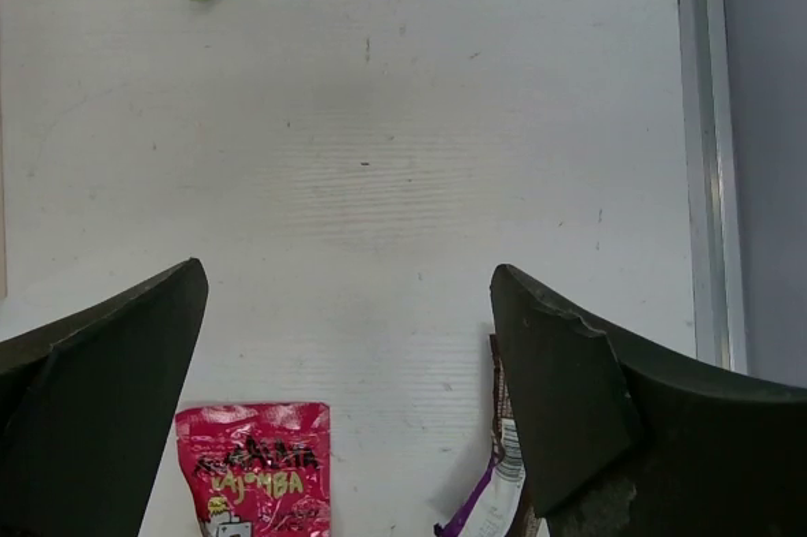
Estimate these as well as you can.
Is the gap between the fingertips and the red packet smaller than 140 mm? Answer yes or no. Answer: No.
